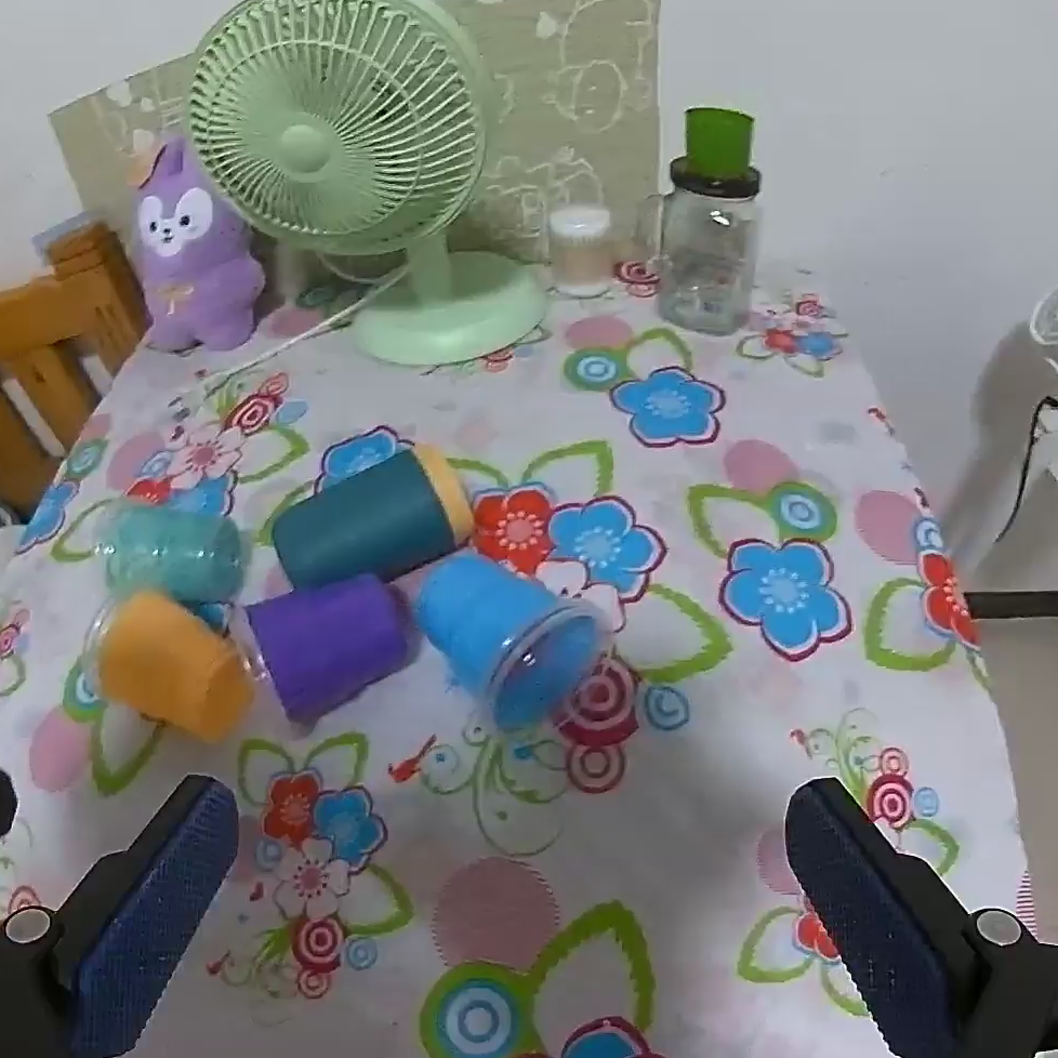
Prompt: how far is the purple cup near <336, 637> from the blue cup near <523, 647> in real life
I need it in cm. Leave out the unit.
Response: 9.3

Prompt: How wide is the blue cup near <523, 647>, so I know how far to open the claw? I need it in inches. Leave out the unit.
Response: 2.4

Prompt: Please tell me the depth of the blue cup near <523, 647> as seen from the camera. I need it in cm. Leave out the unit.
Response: 29.3

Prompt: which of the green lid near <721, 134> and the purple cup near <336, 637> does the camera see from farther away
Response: green lid

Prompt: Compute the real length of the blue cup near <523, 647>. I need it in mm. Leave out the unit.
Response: 92

